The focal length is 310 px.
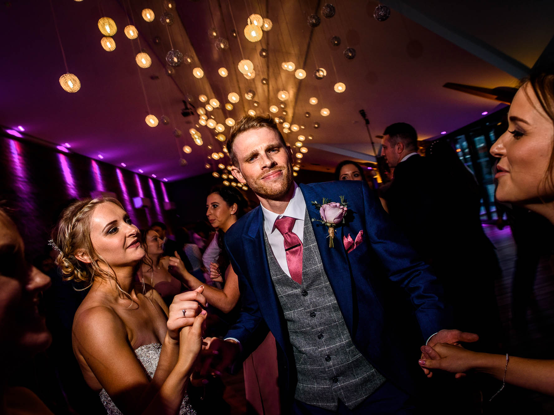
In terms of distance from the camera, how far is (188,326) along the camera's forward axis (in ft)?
3.88

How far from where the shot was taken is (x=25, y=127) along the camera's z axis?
704 centimetres

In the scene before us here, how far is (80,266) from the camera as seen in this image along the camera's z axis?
1.85 meters

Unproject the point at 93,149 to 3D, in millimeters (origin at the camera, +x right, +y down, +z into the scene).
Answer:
(-5676, -1799, 9723)

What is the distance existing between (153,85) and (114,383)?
7.19 metres

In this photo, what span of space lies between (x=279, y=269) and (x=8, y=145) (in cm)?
805

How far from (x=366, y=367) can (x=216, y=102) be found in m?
4.72

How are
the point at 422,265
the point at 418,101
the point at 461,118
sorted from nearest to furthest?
1. the point at 422,265
2. the point at 418,101
3. the point at 461,118

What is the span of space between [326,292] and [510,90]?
751cm

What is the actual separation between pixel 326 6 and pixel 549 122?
3.14m

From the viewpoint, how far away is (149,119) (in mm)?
4070

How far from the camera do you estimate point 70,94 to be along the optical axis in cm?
612

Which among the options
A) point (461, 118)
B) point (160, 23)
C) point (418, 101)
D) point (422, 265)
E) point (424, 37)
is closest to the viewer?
point (422, 265)

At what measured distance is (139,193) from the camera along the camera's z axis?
553 inches

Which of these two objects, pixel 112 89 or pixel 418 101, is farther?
pixel 418 101

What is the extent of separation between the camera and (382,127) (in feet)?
37.1

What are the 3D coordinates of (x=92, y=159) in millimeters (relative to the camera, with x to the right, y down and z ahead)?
(-6183, -1612, 10520)

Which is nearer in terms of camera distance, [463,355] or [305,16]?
[463,355]

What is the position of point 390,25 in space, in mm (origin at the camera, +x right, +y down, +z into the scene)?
(2056, -3306, 5687)

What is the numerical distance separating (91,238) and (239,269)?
0.85 metres

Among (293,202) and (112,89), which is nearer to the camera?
(293,202)

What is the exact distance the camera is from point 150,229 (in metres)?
4.35

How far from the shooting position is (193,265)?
490 centimetres
